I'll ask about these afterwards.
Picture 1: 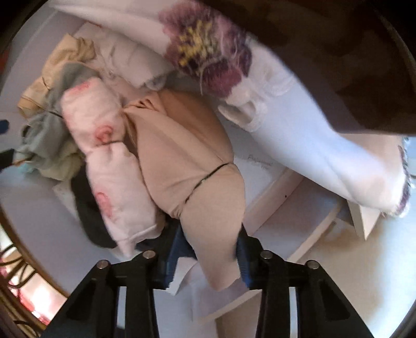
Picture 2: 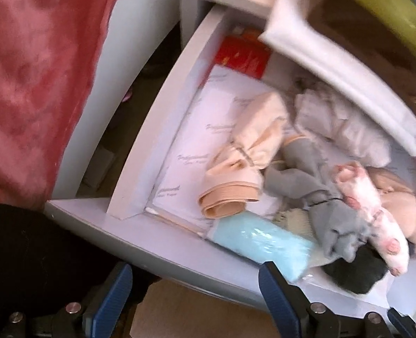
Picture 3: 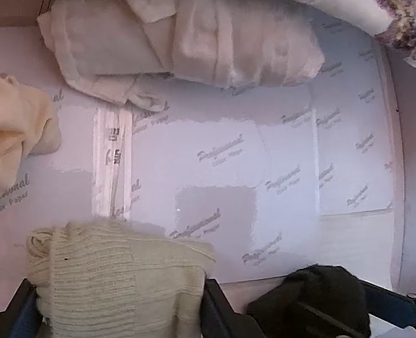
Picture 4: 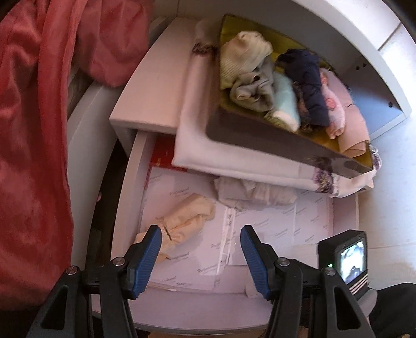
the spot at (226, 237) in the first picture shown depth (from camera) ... 9.1 centimeters.
